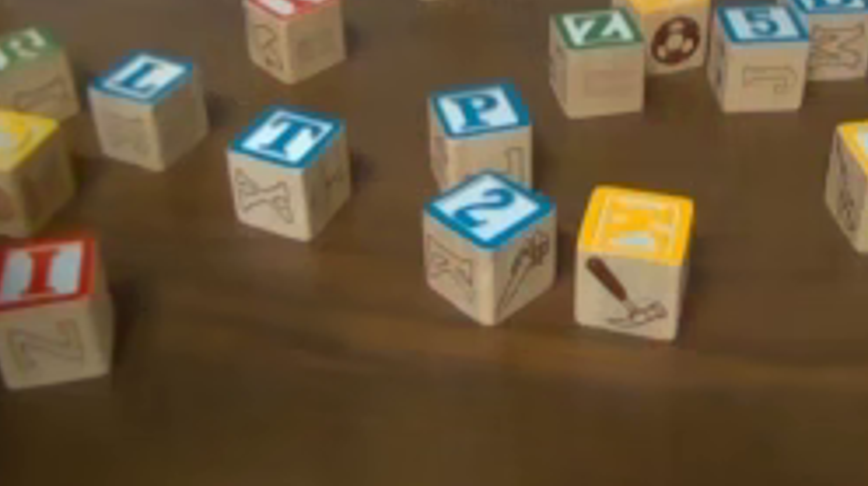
Depth to the cube at (491, 222), please.
[A] 71 mm
[B] 154 mm
[C] 334 mm
[C]
the cube at (491, 222), width
[A] 179 mm
[B] 18 mm
[C] 83 mm
[D] 39 mm
[D]
